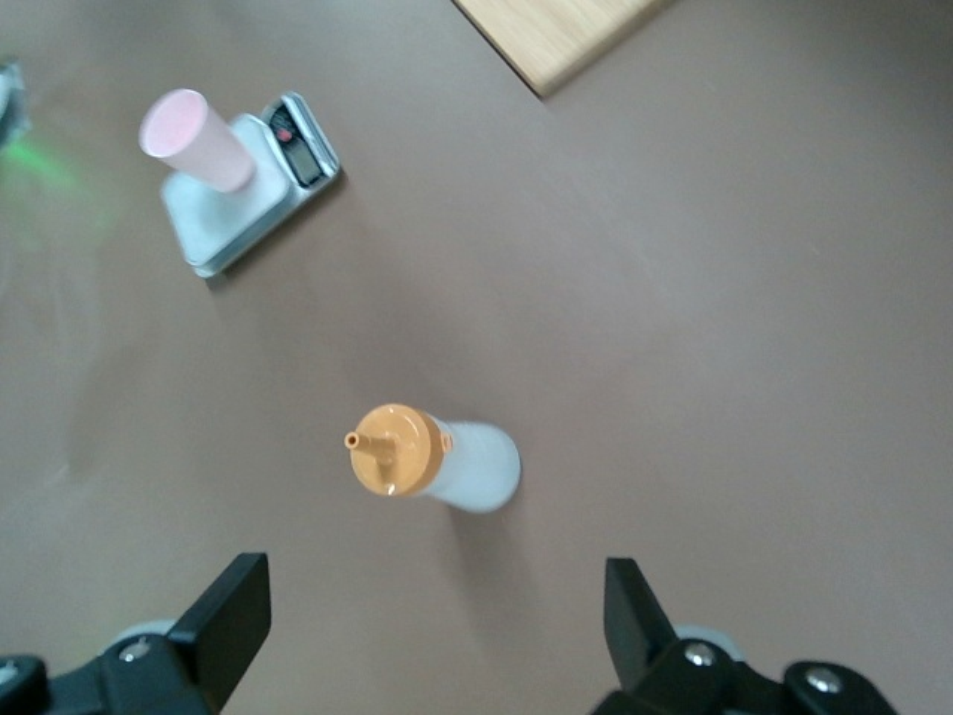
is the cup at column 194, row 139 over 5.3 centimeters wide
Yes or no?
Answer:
yes
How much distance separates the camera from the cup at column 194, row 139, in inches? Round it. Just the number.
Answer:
21
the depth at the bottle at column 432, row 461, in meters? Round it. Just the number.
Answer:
0.33
